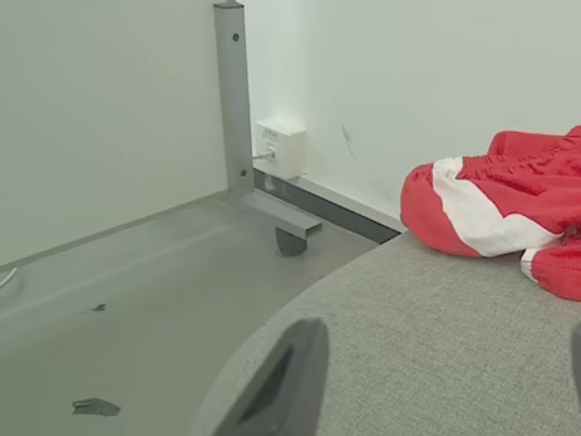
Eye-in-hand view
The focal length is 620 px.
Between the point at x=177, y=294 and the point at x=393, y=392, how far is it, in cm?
around 68.4 cm
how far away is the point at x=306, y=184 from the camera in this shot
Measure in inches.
around 44.6 in
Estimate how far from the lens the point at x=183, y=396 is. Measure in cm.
around 71.6 cm
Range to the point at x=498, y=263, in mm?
around 364 mm
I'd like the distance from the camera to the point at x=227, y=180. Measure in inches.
around 41.2 in
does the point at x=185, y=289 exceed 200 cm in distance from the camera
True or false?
false
